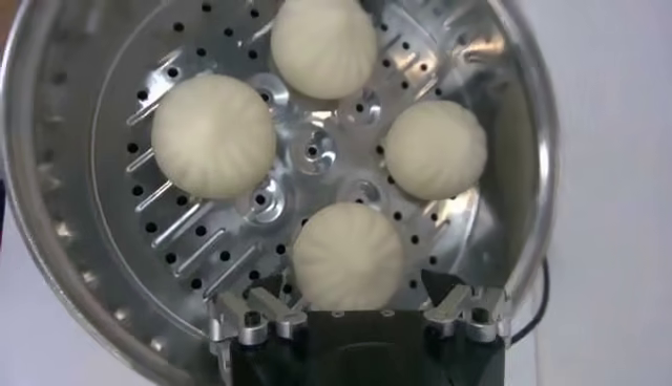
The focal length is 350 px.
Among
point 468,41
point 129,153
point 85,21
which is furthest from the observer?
point 468,41

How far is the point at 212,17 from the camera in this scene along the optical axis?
24.7 cm

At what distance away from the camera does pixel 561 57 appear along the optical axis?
46.3 centimetres

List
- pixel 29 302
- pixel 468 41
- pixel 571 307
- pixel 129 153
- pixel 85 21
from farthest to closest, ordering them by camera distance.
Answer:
pixel 571 307, pixel 29 302, pixel 468 41, pixel 129 153, pixel 85 21

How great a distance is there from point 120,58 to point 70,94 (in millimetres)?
50

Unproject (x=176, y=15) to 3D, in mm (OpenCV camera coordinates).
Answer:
(-113, -129, 239)

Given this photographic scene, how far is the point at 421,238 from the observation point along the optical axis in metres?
0.269

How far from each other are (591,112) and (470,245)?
357 millimetres

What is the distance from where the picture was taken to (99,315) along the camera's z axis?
150 mm

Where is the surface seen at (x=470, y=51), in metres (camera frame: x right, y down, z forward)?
(0.098, -0.109, 0.254)

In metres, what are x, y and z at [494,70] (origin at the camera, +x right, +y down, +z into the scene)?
(0.110, -0.091, 0.244)

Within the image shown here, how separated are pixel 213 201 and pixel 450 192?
16.3 centimetres

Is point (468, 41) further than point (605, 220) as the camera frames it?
No

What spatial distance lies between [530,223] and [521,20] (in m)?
0.131

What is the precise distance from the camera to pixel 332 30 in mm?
219

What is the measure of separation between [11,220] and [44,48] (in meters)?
0.257

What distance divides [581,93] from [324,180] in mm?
421

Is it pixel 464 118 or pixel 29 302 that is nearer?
pixel 464 118

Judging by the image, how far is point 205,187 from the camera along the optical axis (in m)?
0.203

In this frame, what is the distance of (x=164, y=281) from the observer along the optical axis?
0.218 meters

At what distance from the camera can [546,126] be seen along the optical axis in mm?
215

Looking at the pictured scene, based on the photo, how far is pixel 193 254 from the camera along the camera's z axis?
0.740ft

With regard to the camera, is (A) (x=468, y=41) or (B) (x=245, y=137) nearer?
(B) (x=245, y=137)
